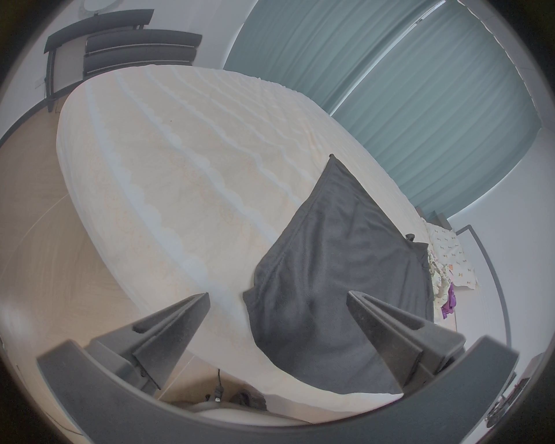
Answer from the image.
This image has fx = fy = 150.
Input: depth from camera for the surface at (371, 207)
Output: 33.5 centimetres.
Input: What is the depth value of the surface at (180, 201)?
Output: 12.5 centimetres.
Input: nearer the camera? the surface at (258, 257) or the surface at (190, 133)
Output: The surface at (258, 257).
